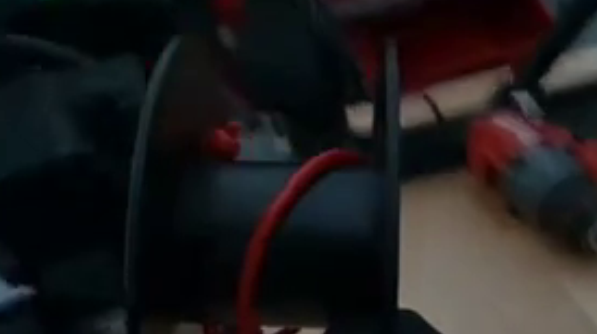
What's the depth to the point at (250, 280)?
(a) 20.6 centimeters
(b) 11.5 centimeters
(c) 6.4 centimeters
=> b
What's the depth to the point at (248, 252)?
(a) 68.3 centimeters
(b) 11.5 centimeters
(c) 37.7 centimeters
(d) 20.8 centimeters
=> b
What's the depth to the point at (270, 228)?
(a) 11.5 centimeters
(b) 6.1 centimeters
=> a
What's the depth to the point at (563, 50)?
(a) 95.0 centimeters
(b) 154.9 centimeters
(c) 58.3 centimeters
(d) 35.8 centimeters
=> c
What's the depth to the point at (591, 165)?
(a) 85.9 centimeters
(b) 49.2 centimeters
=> b
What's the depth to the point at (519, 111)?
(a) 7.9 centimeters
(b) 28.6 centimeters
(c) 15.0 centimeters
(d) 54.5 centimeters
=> d
